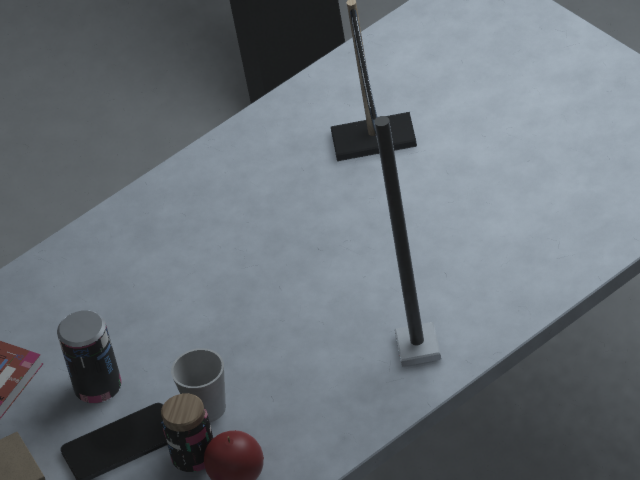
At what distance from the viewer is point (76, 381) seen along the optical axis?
360.8 centimetres

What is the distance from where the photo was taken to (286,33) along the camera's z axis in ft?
16.21

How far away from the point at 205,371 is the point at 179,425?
14.9 centimetres

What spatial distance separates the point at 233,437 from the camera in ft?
11.36

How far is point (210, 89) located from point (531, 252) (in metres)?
1.61

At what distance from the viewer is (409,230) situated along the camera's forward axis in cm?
378.9

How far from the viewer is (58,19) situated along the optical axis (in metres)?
5.43

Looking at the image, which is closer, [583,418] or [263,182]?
[263,182]

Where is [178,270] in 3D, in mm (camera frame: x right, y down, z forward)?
(-200, 43, 3795)

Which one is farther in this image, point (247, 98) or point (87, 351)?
point (247, 98)

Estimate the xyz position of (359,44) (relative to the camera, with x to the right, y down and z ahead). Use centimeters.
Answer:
(5.5, -27.2, 373.5)

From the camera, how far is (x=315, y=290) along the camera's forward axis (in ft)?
12.24

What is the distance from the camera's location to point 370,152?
153.70 inches

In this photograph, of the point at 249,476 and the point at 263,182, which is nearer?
the point at 249,476

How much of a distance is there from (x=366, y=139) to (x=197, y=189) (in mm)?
257

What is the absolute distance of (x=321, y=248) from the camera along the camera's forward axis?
3.79 metres

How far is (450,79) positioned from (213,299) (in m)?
0.54
